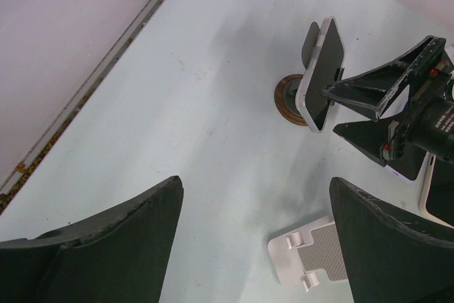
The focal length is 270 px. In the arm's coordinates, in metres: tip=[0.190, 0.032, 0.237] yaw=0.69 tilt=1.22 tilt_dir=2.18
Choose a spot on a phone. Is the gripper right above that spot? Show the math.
Phone: pixel (442, 201)
Spot straight below the gripper: (219, 220)
Gap right in the image ≈ 0.362 m
Gap up in the image ≈ 0.035 m
Image right, in the arm's axes = (cos(yaw), sin(yaw)) = (cos(0.69), sin(0.69)) = (0.771, 0.637)
Image up, in the arm's axes = (-sin(yaw), cos(yaw)) = (-0.637, 0.771)
Move = gap right * image right + gap up * image up = 0.362 * (0.771, 0.637) + 0.035 * (-0.637, 0.771) = (0.257, 0.258) m
New position = tip + move = (0.190, 0.032) + (0.257, 0.258) = (0.447, 0.290) m
Length of the move = sqrt(0.257^2 + 0.258^2) = 0.364 m
Lined up (within 0.02 m)? 0.364 >= 0.02, so no
